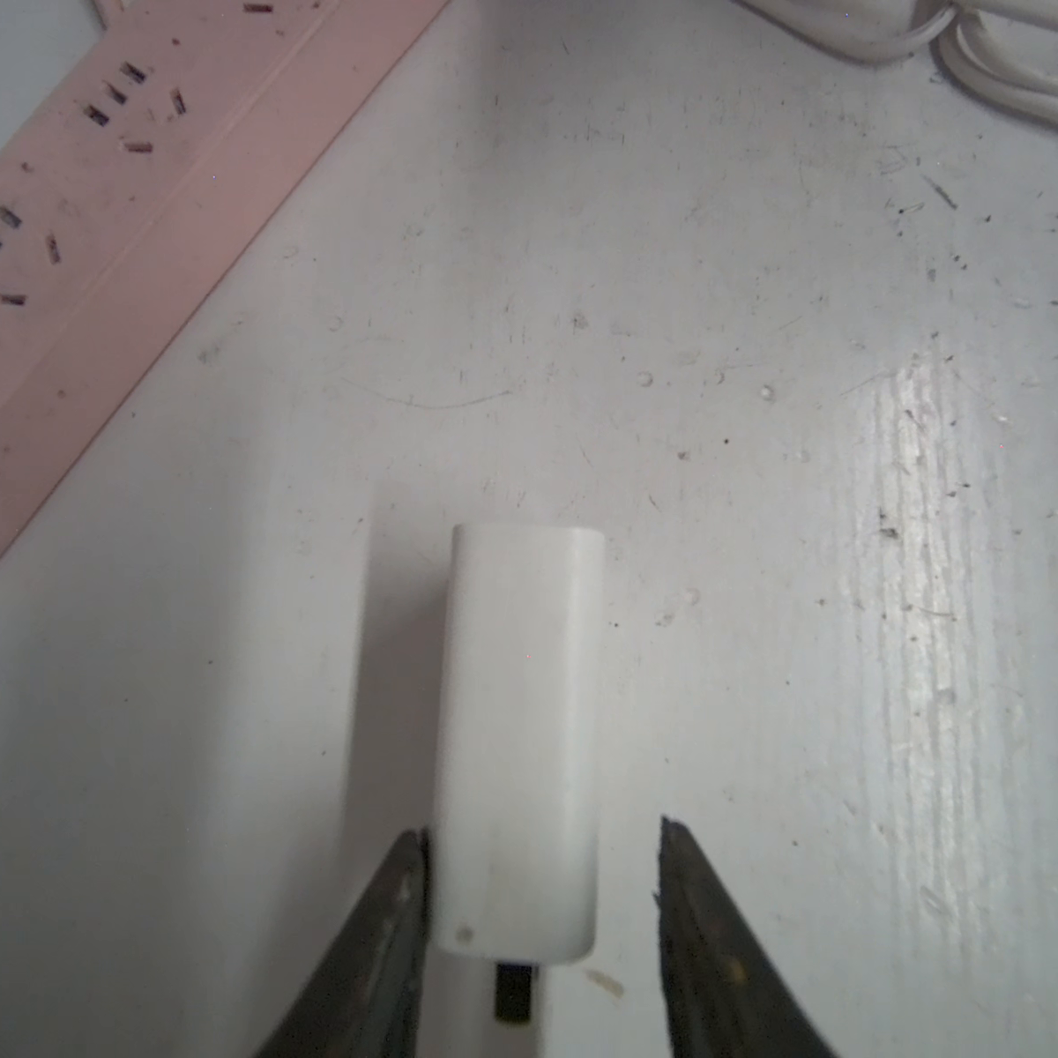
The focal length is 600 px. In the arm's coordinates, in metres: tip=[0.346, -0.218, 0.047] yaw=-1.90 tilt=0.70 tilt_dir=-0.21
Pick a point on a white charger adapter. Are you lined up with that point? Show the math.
White charger adapter: pixel (521, 715)
Where the gripper would land if it went straight down: (535, 853)
Gap right in the picture ≈ -0.002 m
Gap up in the picture ≈ 0.021 m
Picture right, in the arm's axes = (cos(yaw), sin(yaw)) = (cos(-1.90), sin(-1.90)) = (-0.323, -0.946)
Picture up, in the arm's axes = (-sin(yaw), cos(yaw)) = (0.946, -0.323)
Move = gap right * picture right + gap up * picture up = -0.002 * (-0.323, -0.946) + 0.021 * (0.946, -0.323) = (0.021, -0.005) m
Target = tip + move = (0.346, -0.218) + (0.021, -0.005) = (0.367, -0.223) m
Distance to move = sqrt(0.021^2 + (-0.005)^2) = 0.022 m
Lined up (within 0.02 m)? 0.022 >= 0.02, so no
